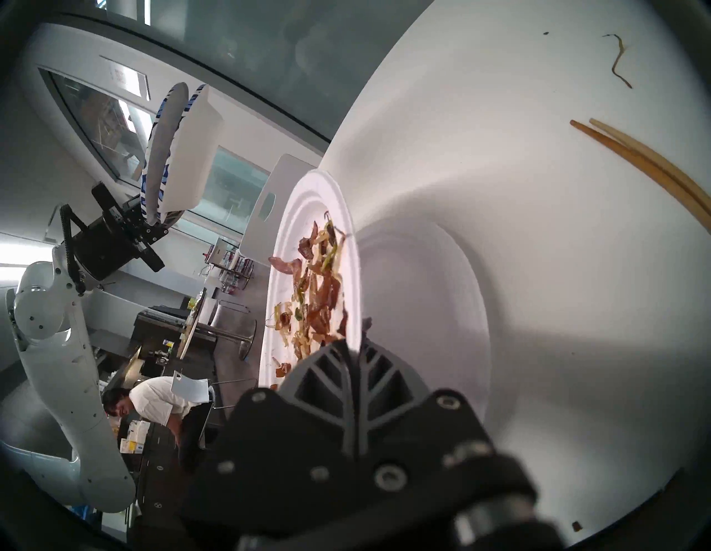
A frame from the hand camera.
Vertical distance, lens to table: 139mm
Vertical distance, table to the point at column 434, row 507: 91mm
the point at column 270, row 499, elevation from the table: 114mm
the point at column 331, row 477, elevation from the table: 103mm
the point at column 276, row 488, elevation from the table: 112mm
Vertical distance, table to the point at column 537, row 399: 0mm
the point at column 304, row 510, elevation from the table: 109mm
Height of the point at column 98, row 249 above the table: 270mm
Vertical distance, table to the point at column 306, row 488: 107mm
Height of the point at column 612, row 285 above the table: 0mm
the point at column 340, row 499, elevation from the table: 103mm
